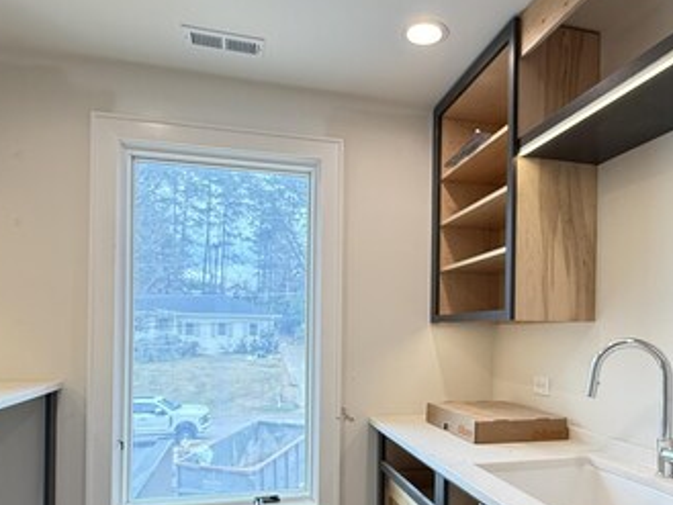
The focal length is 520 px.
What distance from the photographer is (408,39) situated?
2.12 metres

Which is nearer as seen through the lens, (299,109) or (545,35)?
(545,35)

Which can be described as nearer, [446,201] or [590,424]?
[590,424]

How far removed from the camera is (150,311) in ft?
7.87

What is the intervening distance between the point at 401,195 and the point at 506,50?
2.72 ft

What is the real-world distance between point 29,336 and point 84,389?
30cm

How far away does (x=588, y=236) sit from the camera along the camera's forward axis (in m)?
1.86

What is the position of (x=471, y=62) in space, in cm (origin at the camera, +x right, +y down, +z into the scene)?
(57, -75, 222)

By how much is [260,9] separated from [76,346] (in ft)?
4.93

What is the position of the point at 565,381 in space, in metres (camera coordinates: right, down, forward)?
(0.92, 0.52, 1.94)

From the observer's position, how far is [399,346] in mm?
2483

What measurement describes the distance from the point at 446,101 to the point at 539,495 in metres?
1.75

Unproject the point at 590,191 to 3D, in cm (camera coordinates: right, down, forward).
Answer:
(94, -22, 188)

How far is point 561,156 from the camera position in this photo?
1.85 m

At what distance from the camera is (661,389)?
1.42 m

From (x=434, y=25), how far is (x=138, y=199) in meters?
1.42

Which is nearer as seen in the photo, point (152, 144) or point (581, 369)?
point (581, 369)

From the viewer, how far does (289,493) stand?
7.71 feet

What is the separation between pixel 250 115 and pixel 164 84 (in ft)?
1.21

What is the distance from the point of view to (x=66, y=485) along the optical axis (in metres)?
2.18

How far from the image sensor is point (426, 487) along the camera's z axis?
210 centimetres
